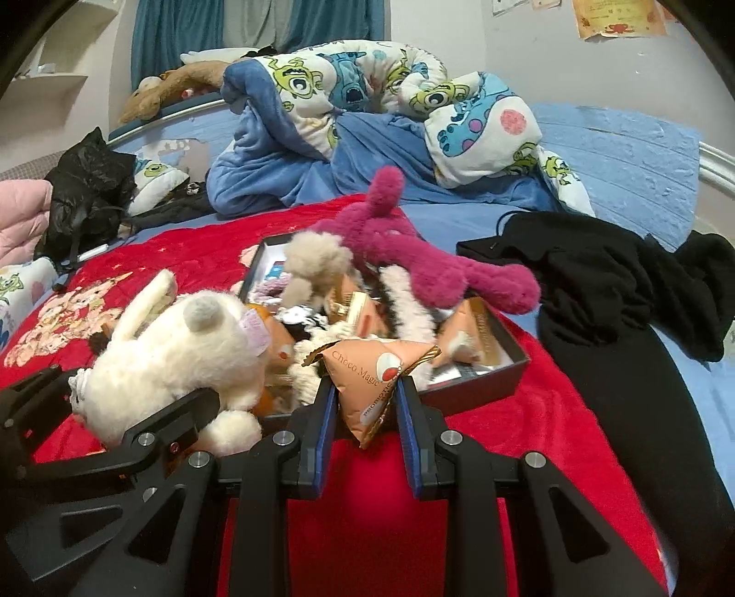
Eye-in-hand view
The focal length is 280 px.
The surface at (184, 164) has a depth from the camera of 1008 mm.
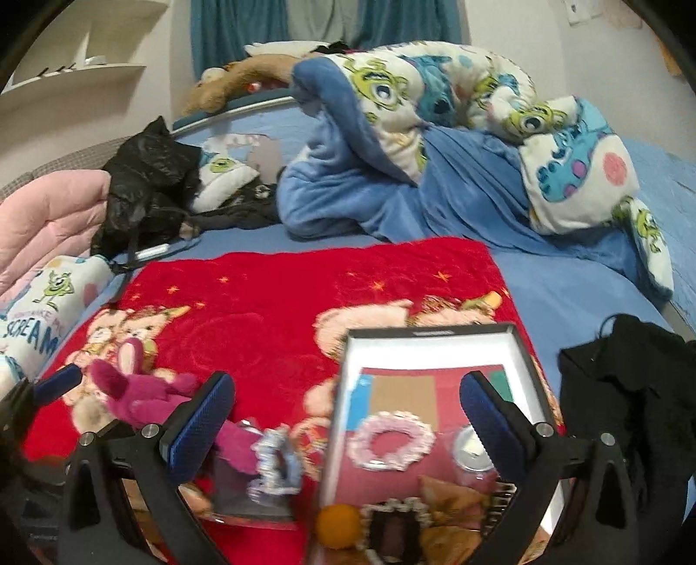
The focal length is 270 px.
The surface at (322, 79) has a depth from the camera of 499 mm.
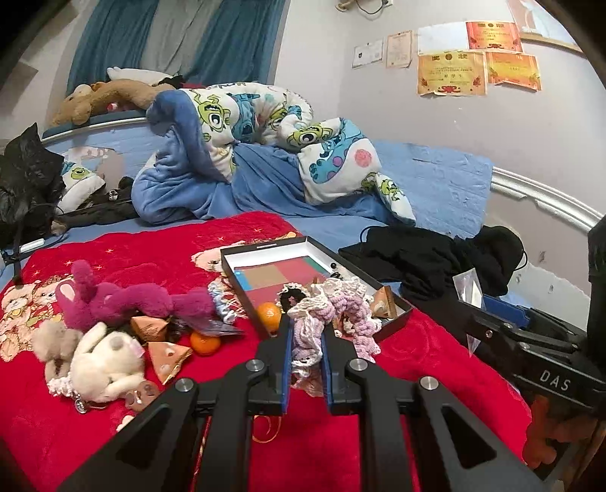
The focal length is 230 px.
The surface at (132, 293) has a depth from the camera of 231 mm.
